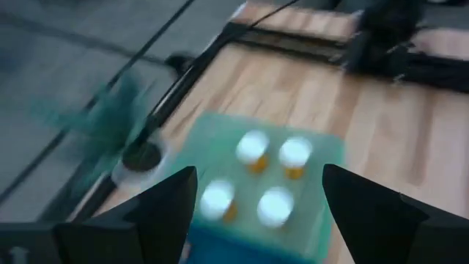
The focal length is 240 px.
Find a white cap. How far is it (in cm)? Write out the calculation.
Pixel: (275, 202)
Edges: (260, 199), (290, 214)
Apparent size = √((290 − 260)² + (214 − 199)²) = 34 px
Actual size ≈ 4.4 cm
Distance from the camera = focal length × actual size / apparent size = 240 × 4.4 / 34 = 31.1 cm
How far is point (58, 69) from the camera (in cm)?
233.3
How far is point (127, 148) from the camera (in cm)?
31.0
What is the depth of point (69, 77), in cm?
223.1
